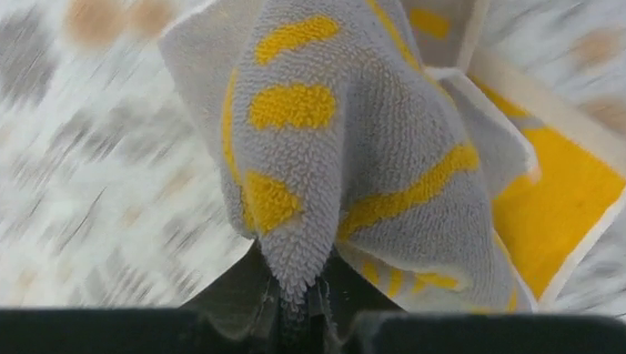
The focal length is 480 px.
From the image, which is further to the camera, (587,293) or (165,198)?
(165,198)

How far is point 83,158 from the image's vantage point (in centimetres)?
30.0

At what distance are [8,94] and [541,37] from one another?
327 millimetres

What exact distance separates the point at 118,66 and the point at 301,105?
227mm

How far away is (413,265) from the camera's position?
14.1 centimetres

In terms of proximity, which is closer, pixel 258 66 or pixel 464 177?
pixel 258 66

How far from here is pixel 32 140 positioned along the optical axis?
307 mm

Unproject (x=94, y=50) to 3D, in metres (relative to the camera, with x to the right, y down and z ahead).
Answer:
(-0.138, -0.080, 0.298)

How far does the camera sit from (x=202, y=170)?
286 mm

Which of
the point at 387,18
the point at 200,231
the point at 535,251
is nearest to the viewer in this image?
the point at 387,18

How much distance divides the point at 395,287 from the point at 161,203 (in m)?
0.187

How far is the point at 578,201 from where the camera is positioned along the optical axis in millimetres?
248

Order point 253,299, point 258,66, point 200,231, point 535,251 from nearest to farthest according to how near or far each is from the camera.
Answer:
1. point 253,299
2. point 258,66
3. point 535,251
4. point 200,231

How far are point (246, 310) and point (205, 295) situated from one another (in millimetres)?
12

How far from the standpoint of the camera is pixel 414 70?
132 millimetres

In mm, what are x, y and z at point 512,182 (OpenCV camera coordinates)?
(102, 3, 249)

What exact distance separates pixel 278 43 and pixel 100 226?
230mm

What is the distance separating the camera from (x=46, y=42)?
0.305 metres

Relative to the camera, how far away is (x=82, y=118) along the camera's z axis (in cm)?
30.0

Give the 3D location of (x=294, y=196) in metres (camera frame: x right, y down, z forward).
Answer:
(-0.004, 0.004, 0.104)

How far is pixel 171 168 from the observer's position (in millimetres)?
290

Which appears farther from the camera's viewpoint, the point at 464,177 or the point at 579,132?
the point at 579,132

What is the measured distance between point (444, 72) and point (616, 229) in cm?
11.8
